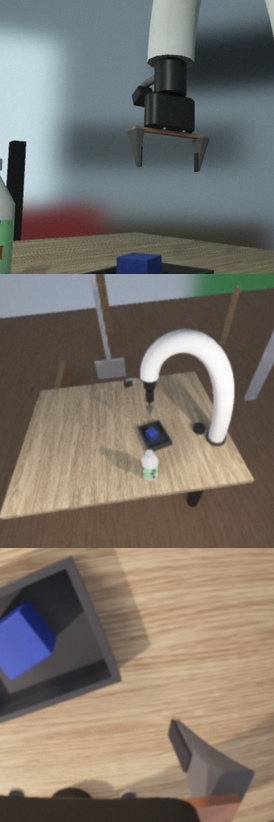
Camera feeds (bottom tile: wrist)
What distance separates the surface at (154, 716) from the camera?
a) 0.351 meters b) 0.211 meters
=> a
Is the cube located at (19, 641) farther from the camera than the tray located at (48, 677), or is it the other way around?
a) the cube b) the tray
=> b
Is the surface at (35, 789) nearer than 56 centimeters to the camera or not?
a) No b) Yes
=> b
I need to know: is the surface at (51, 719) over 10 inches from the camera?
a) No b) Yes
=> b
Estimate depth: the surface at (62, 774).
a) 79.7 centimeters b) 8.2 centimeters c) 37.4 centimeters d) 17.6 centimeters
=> c
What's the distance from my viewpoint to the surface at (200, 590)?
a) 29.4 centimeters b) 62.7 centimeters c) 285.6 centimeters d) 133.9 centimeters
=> a
